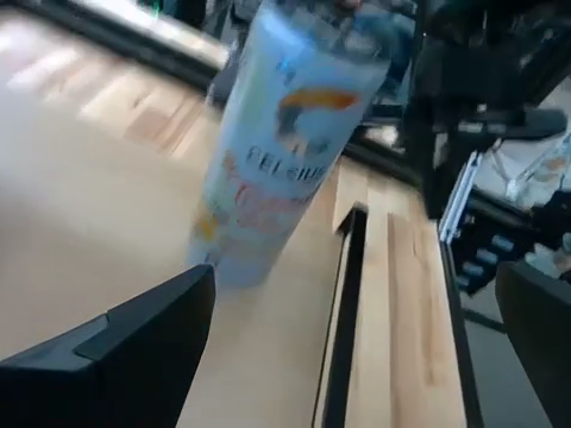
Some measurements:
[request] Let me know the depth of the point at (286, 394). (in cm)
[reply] 20.9 centimeters
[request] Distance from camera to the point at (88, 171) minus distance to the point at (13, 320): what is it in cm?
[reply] 7.3 centimeters
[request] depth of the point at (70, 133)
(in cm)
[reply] 27.7 centimeters
